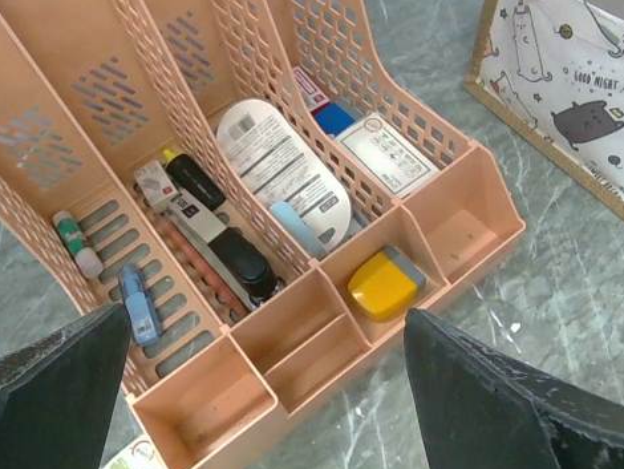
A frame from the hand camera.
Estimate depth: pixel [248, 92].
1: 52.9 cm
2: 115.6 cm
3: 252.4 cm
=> 1
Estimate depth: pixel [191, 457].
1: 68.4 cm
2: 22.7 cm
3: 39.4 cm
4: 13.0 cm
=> 3
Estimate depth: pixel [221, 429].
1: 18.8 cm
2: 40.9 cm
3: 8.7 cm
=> 2
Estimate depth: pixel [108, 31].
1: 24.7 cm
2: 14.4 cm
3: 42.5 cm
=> 3
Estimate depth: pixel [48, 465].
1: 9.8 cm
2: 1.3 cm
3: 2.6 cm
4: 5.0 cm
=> 1
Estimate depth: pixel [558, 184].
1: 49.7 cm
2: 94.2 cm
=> 1
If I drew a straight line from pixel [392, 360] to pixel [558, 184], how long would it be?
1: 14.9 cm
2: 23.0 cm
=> 2
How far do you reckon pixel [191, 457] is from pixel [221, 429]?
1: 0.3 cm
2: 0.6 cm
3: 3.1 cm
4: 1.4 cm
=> 3
